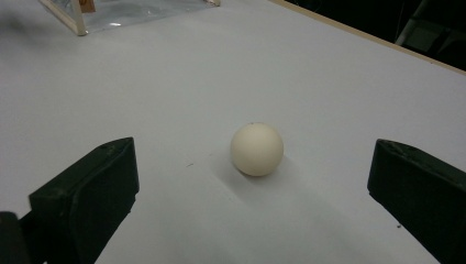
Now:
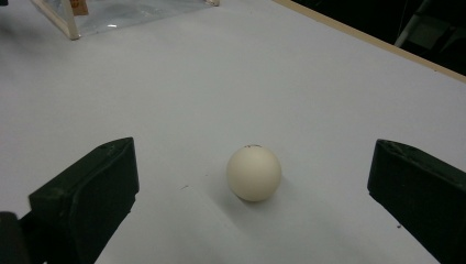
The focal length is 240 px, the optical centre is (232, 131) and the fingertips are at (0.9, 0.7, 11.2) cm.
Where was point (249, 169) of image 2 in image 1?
[252, 146]
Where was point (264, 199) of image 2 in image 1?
[266, 174]
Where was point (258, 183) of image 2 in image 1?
[261, 156]
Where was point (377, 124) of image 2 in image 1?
[378, 114]
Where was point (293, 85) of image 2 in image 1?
[294, 76]
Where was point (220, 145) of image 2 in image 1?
[223, 129]
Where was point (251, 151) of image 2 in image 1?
[254, 128]
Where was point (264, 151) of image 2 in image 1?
[267, 128]
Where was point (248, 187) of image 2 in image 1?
[251, 163]
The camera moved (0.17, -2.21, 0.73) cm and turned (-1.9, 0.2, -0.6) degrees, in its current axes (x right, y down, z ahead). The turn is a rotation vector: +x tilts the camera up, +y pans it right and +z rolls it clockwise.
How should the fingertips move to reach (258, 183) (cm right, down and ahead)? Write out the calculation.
Match in image 1: (261, 156)
Lens distortion: small
With the camera's turn undone = (261, 156) rotated by (1.9, -0.2, 0.6) degrees = (260, 148)
Shift in y = 148 - 183 = -35 px
Pixels from centre = 148 - 131 = 17 px
Depth = (focal length * move down - pixels from centre * move ahead) / shift = (240 * (-2.21) - 17 * 0.73) / (-35) = (-530.4 - 12.41) / (-35) = -542.81 / (-35) = 15.5 cm
Right of the camera = (x - centre x) * depth / focal length = (258 - 232) * 15.5 / 240 = 1.7 cm
Down from the camera = (y - centre y) * depth / focal length = (183 - 131) * 15.5 / 240 = 3.4 cm
From the fingertips = (right, down, depth) - fingertips = (1.7, 3.4, 15.5) - (0.9, 0.7, 11.2) = (0.8, 2.7, 4.3) cm
Would closing now pinch that exact spot? no
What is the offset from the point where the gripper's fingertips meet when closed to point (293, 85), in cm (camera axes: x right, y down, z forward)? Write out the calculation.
Match in image 1: (294, 76)
Lens distortion: small
With the camera's turn undone = (294, 76) rotated by (1.9, -0.2, 0.6) degrees = (294, 68)
Shift in y = 68 - 85 = -17 px
Pixels from centre = 68 - 131 = -63 px
Depth = (focal length * move down - pixels from centre * move ahead) / shift = (240 * (-2.21) - (-63) * 0.73) / (-17) = (-530.4 - (-45.99)) / (-17) = -484.41 / (-17) = 28.5 cm
Right of the camera = (x - centre x) * depth / focal length = (293 - 232) * 28.5 / 240 = 7.2 cm
Down from the camera = (y - centre y) * depth / focal length = (85 - 131) * 28.5 / 240 = -5.5 cm
From the fingertips = (right, down, depth) - fingertips = (7.2, -5.5, 28.5) - (0.9, 0.7, 11.2) = (6.3, -6.2, 17.3) cm
Would closing now pinch that exact spot? no
